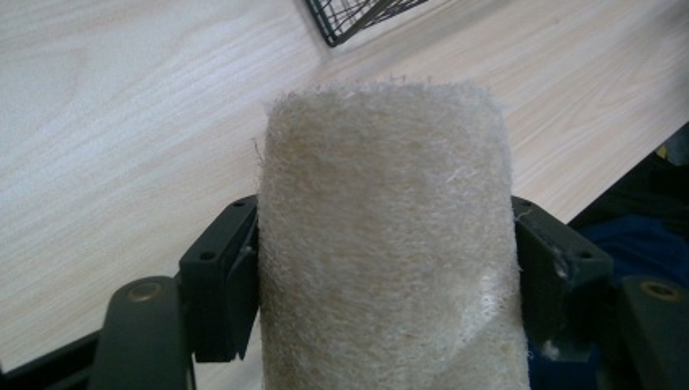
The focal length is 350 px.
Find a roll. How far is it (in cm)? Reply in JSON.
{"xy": [387, 244], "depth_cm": 6.9}
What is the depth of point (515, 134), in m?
0.27
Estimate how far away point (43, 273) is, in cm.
16.6
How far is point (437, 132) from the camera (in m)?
0.07
